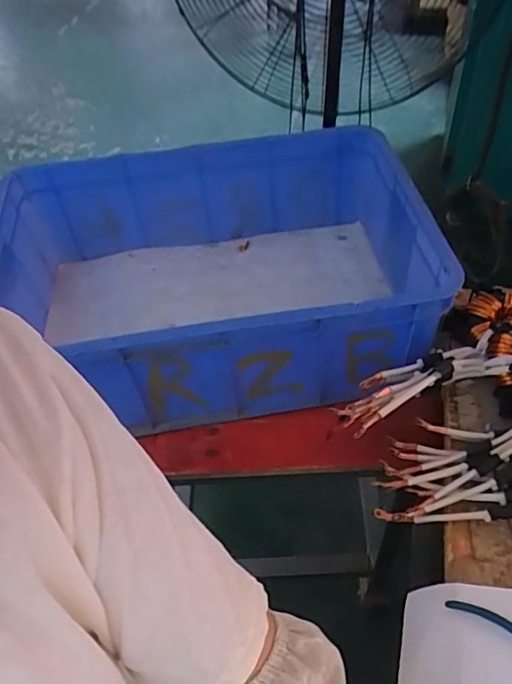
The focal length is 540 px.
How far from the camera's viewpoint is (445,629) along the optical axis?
0.503 m

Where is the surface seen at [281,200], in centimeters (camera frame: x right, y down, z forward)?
(4.7, -25.1, 97.2)

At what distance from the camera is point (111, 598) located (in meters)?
0.239

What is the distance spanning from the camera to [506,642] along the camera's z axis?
0.485 m

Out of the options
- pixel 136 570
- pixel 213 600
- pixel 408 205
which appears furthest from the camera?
pixel 408 205

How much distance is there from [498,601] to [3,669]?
1.555 feet

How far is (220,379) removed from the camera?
0.721 m

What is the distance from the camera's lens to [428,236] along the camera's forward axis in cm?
72.0

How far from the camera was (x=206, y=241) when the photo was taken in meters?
1.010

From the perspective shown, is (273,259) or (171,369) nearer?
(171,369)

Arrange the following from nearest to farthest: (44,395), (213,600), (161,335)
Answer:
(44,395) < (213,600) < (161,335)

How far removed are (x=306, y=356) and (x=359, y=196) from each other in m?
0.370

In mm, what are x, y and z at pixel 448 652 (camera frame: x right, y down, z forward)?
(182, 294, 490)

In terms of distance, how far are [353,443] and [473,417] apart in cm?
16.2

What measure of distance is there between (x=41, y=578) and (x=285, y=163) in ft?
2.648

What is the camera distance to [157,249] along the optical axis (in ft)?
3.266

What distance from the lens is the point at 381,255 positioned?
0.928 m

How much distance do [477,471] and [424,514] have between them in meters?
0.081

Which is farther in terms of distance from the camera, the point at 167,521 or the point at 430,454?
the point at 430,454

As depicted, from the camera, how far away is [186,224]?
3.214 ft

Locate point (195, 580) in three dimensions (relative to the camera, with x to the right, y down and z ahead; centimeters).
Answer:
(-3.0, 11.8, 26.6)

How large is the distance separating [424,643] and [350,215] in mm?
704

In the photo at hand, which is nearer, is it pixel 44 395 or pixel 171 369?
pixel 44 395
